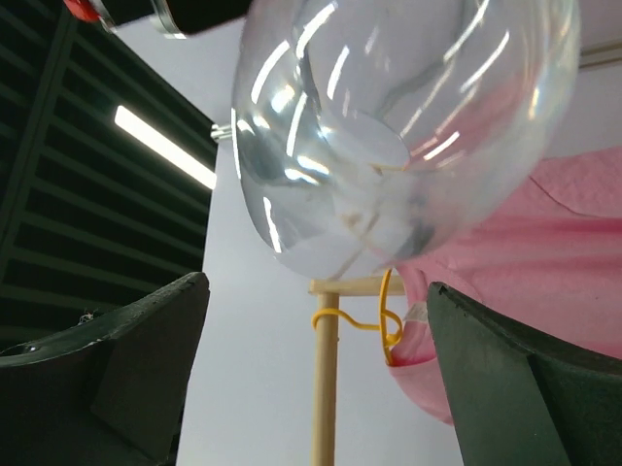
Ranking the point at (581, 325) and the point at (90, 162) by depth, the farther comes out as the point at (90, 162).
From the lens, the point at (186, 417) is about 74.9cm away.
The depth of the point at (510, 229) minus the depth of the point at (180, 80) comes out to -40.9cm.
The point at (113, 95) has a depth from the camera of 155.8cm.
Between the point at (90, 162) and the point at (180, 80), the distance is 101.4cm.
